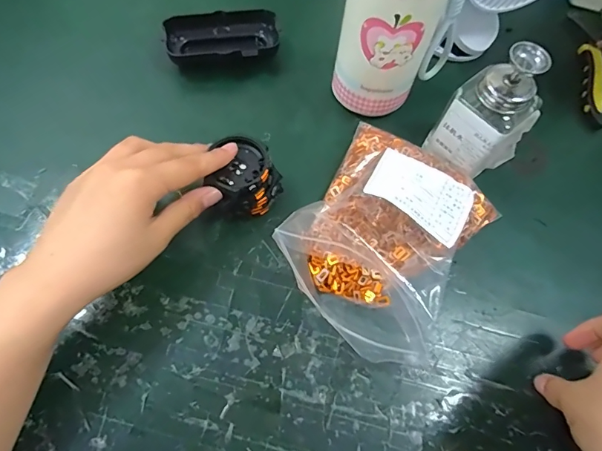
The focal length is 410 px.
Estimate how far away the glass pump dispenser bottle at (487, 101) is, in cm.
32.9
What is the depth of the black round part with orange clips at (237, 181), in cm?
32.8
